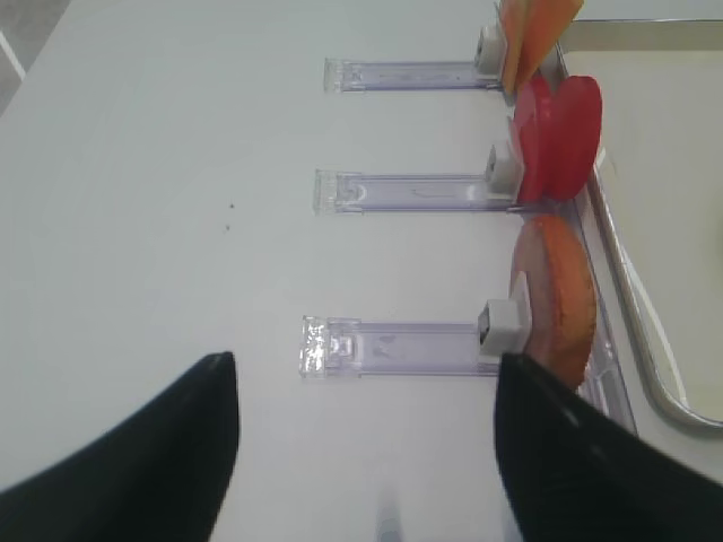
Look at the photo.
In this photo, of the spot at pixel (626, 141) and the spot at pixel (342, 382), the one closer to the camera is the spot at pixel (342, 382).
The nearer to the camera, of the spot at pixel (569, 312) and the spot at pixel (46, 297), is the spot at pixel (569, 312).
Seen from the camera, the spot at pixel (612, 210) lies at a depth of thirty-nine centimetres.
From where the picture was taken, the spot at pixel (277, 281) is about thirty-seven centimetres away.
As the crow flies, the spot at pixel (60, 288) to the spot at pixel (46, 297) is one centimetre.
